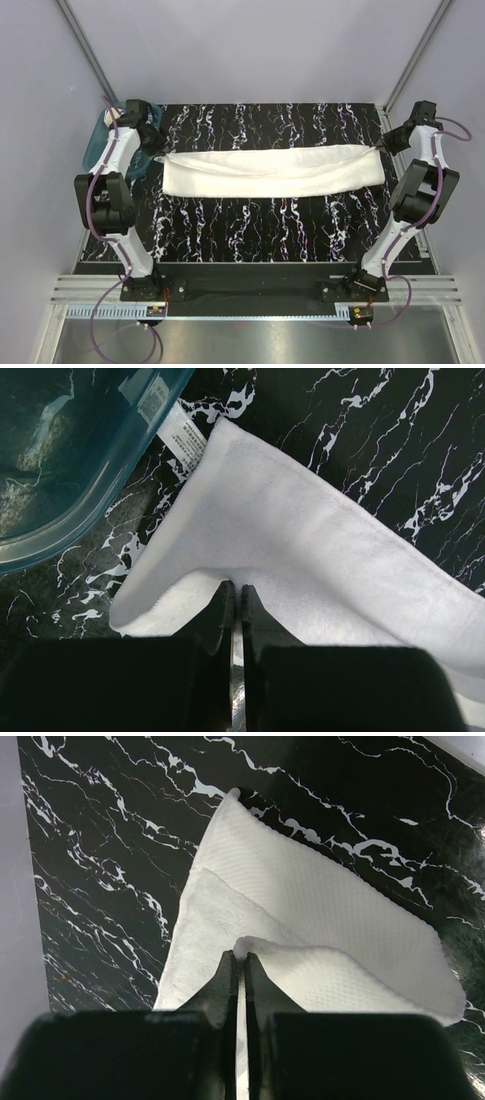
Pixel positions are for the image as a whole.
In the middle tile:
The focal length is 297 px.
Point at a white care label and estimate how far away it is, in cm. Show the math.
Pixel: (182, 440)
Edges: (168, 449), (197, 428)
Apparent size = sqrt((197 - 168)**2 + (449 - 428)**2) = 36 px
Real size ~ 2.6 cm
Distance = focal length * real size / apparent size = 297 * 2.6 / 36 = 21.5 cm
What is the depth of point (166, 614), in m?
0.23
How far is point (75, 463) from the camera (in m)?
0.20
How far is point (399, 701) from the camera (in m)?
0.03
